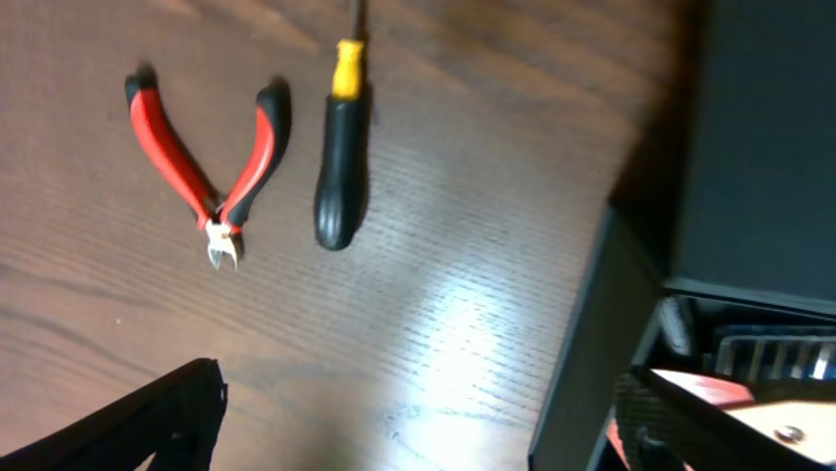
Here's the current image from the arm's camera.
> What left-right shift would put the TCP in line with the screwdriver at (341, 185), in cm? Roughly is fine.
4 cm to the left, approximately.
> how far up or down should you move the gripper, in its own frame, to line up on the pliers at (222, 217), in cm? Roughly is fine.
The TCP, moving up or down in the gripper frame to center on the pliers at (222, 217), needs to go 2 cm down.
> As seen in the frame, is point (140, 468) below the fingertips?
Yes.
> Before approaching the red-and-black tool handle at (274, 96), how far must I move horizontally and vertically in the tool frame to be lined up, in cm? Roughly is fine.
You'd move 7 cm to the left and 4 cm up.
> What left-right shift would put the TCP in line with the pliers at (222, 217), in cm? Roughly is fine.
11 cm to the left, approximately.
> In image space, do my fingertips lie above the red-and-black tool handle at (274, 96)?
No.
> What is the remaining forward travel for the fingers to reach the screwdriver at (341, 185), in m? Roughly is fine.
Still 0.12 m.
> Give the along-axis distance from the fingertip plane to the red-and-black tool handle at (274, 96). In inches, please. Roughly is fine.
Close to 5 in.
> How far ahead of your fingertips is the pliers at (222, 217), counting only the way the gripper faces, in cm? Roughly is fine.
Estimated 14 cm.
